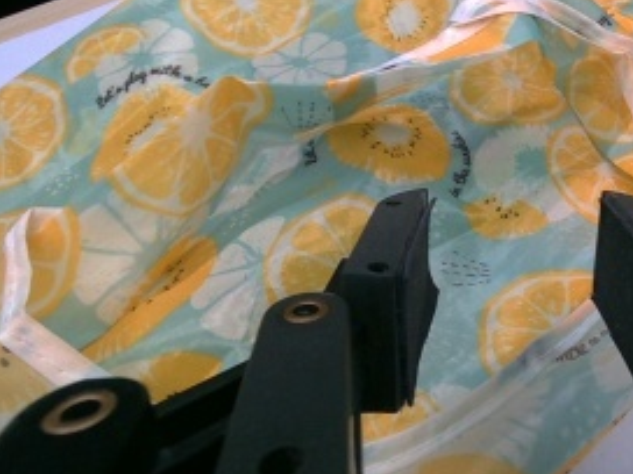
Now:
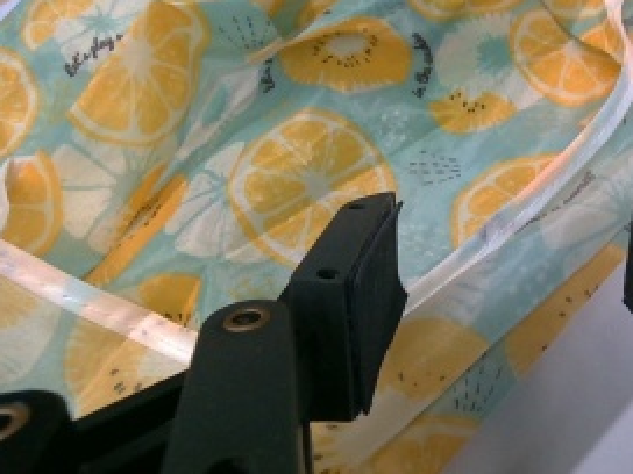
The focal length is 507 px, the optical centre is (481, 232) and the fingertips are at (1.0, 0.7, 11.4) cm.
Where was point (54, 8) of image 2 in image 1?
[102, 45]
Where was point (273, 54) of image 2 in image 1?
[322, 132]
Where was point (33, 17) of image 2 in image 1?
[80, 52]
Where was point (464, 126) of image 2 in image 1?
[496, 231]
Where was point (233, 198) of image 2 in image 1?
[268, 278]
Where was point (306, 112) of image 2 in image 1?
[349, 197]
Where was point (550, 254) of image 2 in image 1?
[601, 396]
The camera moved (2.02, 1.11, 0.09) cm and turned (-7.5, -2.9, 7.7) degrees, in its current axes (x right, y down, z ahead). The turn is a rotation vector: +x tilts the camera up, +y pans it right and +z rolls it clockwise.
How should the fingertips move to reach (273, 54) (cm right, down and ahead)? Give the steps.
In image 1: (322, 132)
Lens distortion: small
Without the rotation = (322, 132) rotated by (7.5, 2.9, -7.7) degrees = (329, 84)
Disparity in x = 329 - 273 = 56 px
Pixels from centre = 329 - 481 = -152 px
Depth = (focal length × move right - pixels from centre × move ahead) / disparity = (507 × 2.02 - (-152) × 0.09) / 56 = (1024.14 - (-13.68)) / 56 = 1037.82 / 56 = 18.5 cm
Right of the camera = (x - centre x) × depth / focal length = (273 - 481) × 18.5 / 507 = -7.6 cm
Down from the camera = (y - centre y) × depth / focal length = (54 - 232) × 18.5 / 507 = -6.5 cm
Offset = (right, down, depth) - fingertips = (-7.6, -6.5, 18.5) - (1.0, 0.7, 11.4) = (-8.6, -7.2, 7.1) cm
Between the fingers? no
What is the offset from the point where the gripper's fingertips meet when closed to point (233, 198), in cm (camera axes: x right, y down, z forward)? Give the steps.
In image 1: (268, 278)
Lens distortion: small
Without the rotation = (268, 278) rotated by (7.5, 2.9, -7.7) degrees = (302, 237)
Disparity in x = 302 - 233 = 69 px
Pixels from centre = 302 - 481 = -179 px
Depth = (focal length × move right - pixels from centre × move ahead) / disparity = (507 × 2.02 - (-179) × 0.09) / 69 = (1024.14 - (-16.11)) / 69 = 1040.25 / 69 = 15.1 cm
Right of the camera = (x - centre x) × depth / focal length = (233 - 481) × 15.1 / 507 = -7.4 cm
Down from the camera = (y - centre y) × depth / focal length = (198 - 232) × 15.1 / 507 = -1.0 cm
Offset = (right, down, depth) - fingertips = (-7.4, -1.0, 15.1) - (1.0, 0.7, 11.4) = (-8.4, -1.7, 3.7) cm
Between the fingers? no
